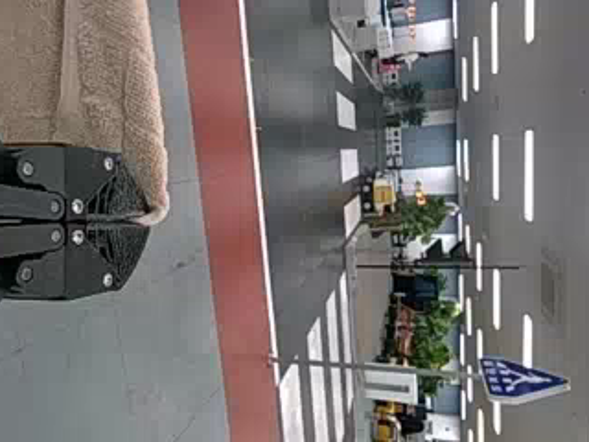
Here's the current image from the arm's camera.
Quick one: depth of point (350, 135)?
The depth is 7.573 meters.
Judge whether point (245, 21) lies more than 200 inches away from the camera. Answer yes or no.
no
